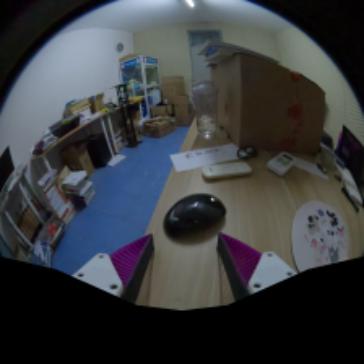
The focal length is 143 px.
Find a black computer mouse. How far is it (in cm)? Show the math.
Location: (195, 215)
Opposite edges: (165, 223), (221, 204)
Size in pixels = √((221 - 165)² + (223 - 204)²) = 59 px
Real size ≈ 9.3 cm
Depth = focal length · real size / size in pixels = 143 · 9.3 / 59 = 22.5 cm
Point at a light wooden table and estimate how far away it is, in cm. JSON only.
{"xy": [260, 204], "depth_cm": 24.6}
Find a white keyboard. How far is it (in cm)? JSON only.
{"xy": [226, 169], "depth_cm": 32.0}
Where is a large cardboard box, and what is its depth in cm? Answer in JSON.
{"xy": [269, 98], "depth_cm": 30.1}
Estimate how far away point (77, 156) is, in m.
1.510
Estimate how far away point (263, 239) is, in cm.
18.6
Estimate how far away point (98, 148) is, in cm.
175.0
